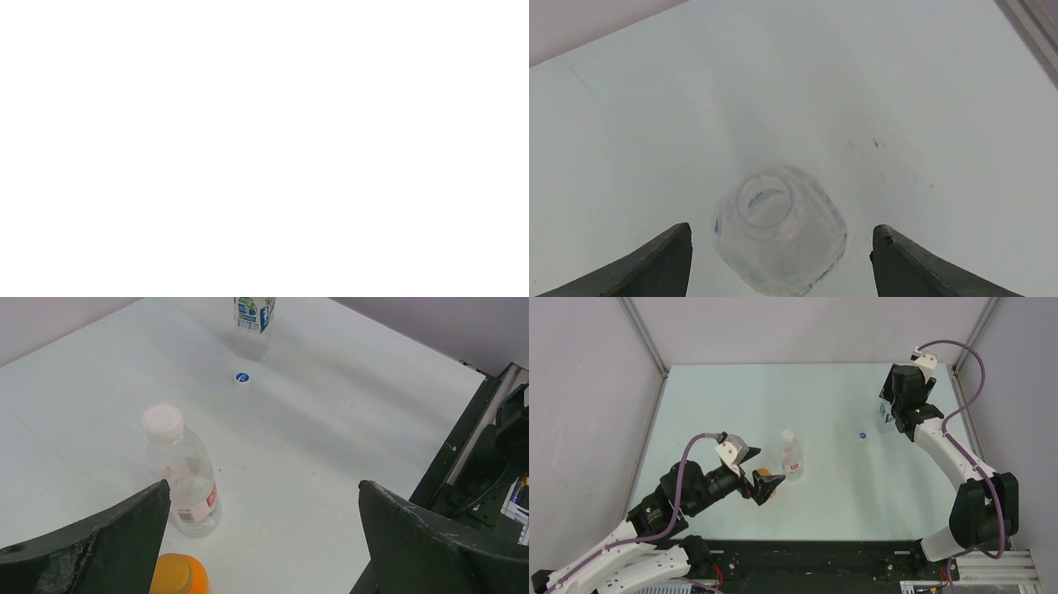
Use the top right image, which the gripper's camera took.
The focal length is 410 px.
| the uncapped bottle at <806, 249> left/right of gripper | Right. |
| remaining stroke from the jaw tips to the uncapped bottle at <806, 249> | 102 mm. |
